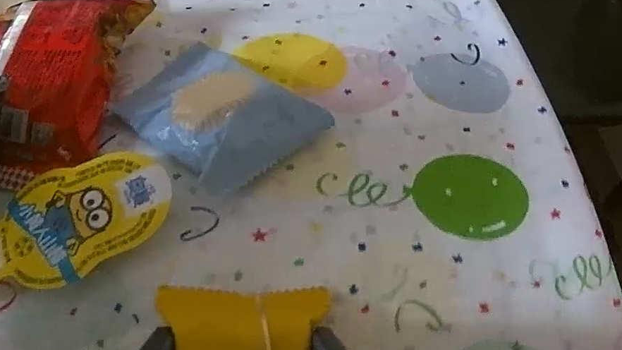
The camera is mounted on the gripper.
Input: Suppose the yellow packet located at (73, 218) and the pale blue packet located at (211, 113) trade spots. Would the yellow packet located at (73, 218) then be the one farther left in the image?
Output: no
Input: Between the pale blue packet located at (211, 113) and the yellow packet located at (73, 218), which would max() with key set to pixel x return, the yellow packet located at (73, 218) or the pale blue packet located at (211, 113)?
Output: the pale blue packet
